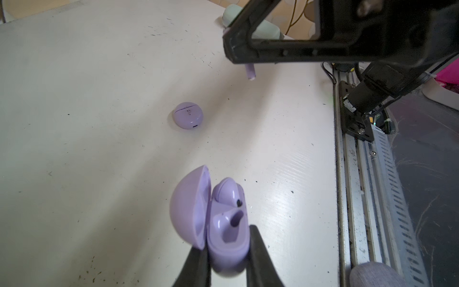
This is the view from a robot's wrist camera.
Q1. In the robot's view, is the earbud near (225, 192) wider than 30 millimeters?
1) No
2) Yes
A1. 1

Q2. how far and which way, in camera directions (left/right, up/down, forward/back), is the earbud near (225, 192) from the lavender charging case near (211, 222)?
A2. Right: 7 millimeters / up: 10 millimeters / forward: 14 millimeters.

